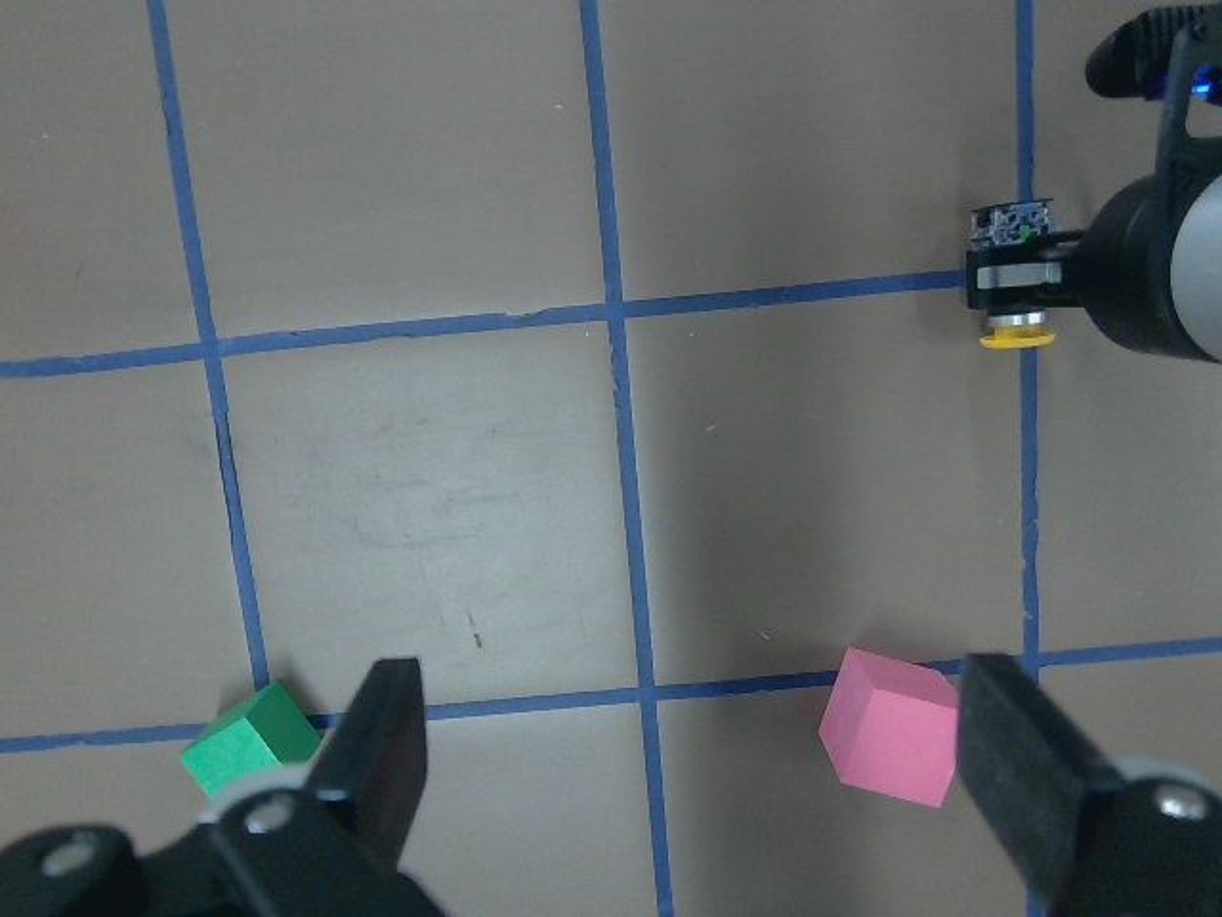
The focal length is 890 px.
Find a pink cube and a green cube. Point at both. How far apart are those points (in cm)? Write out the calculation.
Pink cube: at (888, 725), depth ≈ 49.2 cm
Green cube: at (264, 730), depth ≈ 51.9 cm
Offset in the image plane ≈ 35.5 cm
Depth offset = 51.9 - 49.2 = 2.7 cm
Distance = √(offset in the image plane² + depth offset²) = √(35.5² + 2.7²) = 35.6 cm
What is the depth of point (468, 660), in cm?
55.5
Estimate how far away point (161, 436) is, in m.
0.529
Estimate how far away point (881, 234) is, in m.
0.509
